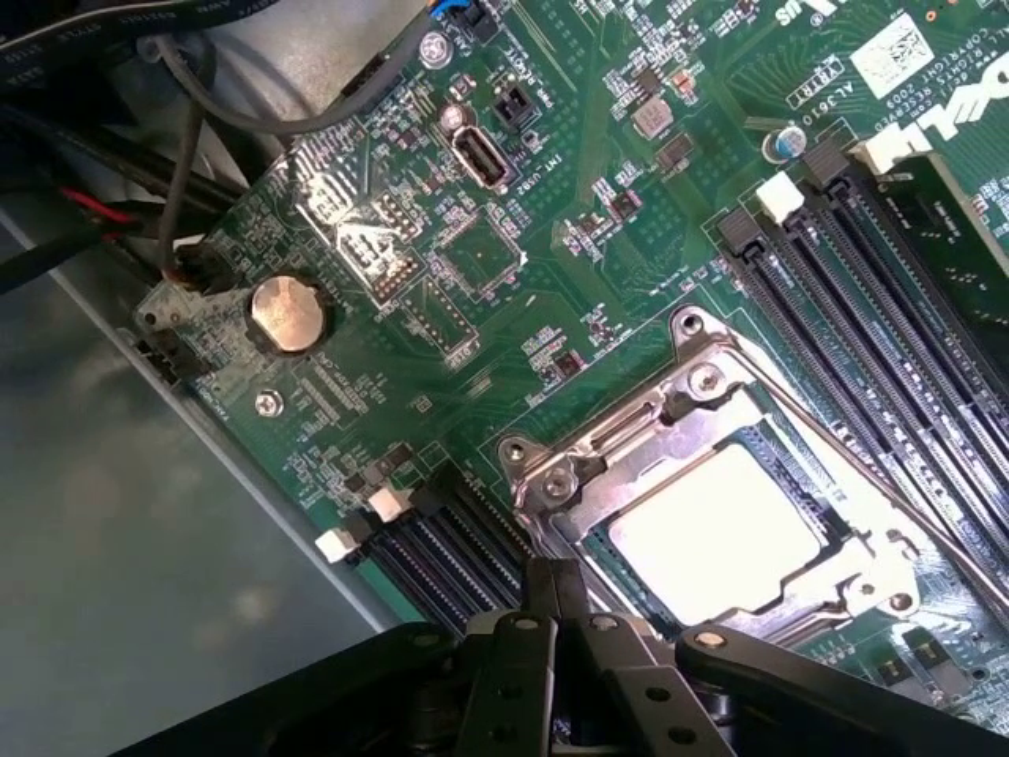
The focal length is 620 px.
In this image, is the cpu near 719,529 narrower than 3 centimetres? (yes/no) No.
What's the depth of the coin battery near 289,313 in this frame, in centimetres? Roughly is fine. The camera is 16 centimetres from the coin battery near 289,313.
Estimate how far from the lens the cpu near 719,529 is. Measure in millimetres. Around 159 millimetres.
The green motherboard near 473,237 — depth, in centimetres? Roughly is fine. It's 15 centimetres away.
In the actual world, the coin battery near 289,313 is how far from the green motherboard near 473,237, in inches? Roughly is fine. Looks like 2 inches.
